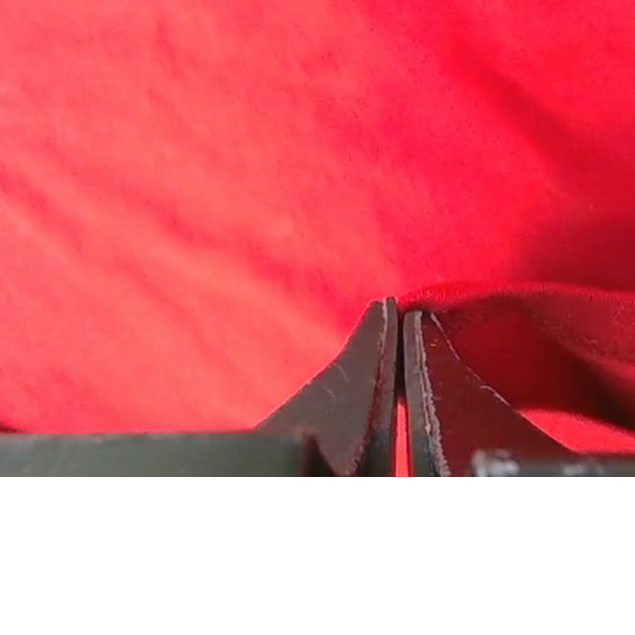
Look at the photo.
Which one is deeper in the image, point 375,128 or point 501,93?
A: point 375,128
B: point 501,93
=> A
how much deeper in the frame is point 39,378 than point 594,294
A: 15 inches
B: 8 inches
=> B
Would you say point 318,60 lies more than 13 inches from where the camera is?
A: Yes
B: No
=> B
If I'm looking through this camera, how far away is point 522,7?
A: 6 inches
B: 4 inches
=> A
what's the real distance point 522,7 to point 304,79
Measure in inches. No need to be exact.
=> 3 inches.
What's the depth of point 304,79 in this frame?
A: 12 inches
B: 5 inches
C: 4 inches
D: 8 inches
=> D
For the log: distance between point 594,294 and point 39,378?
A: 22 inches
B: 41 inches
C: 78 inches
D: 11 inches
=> D
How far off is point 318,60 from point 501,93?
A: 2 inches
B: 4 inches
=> A
